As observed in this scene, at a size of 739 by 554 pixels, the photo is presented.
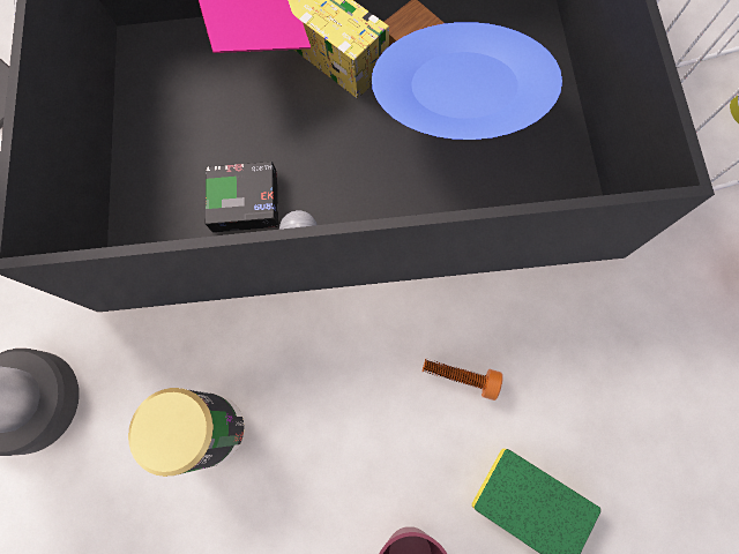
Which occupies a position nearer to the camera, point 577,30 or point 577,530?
point 577,530

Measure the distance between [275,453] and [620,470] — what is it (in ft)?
1.159

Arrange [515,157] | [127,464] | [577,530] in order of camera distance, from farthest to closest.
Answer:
[515,157], [127,464], [577,530]

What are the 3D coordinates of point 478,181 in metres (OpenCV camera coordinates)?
(0.129, -0.113, 0.618)

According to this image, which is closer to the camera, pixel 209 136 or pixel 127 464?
pixel 127 464

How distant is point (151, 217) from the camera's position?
0.622m

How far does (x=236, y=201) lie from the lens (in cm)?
59.3

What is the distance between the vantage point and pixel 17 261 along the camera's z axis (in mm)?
434

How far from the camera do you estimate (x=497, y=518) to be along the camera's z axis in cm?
50.0

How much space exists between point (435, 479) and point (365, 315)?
0.609 ft

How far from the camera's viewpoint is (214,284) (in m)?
0.534

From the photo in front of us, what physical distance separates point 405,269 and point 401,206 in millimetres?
100

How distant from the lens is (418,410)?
0.553m

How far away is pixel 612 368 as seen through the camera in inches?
21.94

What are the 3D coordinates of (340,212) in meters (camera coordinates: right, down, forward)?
(-0.035, -0.075, 0.614)

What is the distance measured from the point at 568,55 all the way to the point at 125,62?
0.570 metres

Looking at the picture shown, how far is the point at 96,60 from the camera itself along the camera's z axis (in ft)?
2.080
